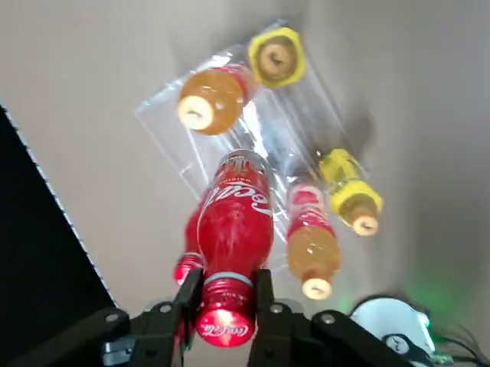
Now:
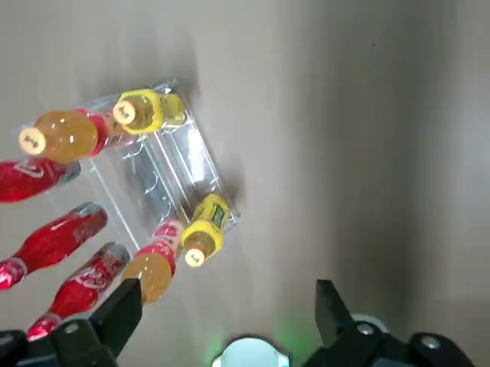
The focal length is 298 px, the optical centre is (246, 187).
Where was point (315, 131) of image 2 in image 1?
[469, 47]
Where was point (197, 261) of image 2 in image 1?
[370, 229]
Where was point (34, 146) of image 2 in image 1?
[198, 118]
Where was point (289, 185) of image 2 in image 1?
[431, 124]
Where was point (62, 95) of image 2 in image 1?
[156, 63]
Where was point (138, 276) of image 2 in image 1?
[309, 254]
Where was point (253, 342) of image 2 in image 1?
[389, 301]
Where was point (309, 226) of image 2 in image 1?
[456, 170]
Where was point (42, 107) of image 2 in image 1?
[137, 82]
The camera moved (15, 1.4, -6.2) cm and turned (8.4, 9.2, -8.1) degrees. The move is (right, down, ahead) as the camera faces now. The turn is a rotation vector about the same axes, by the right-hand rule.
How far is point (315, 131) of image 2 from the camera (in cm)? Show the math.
In image 1: (469, 47)
Lens distortion: small
Corrected for the turn = (469, 47) rotated by (-8.4, -9.2, 8.1) degrees = (406, 132)
Parallax in x = 406 - 315 = 91 px
Pixels from centre = 406 - 246 = 160 px
Depth = (focal length · move right - pixels from centre · move ahead) / parallax = (298 · 15 - 160 · (-6.2)) / 91 = (4470 - (-992)) / 91 = 5462 / 91 = 60.0 cm
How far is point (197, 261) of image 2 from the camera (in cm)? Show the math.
In image 1: (370, 229)
Lens distortion: small
Corrected for the turn = (370, 229) rotated by (-8.4, -9.2, 8.1) degrees = (310, 285)
Parallax in x = 310 - 197 = 113 px
Pixels from centre = 310 - 246 = 64 px
Depth = (focal length · move right - pixels from centre · move ahead) / parallax = (298 · 15 - 64 · (-6.2)) / 113 = (4470 - (-396.8)) / 113 = 4866.8 / 113 = 43.1 cm
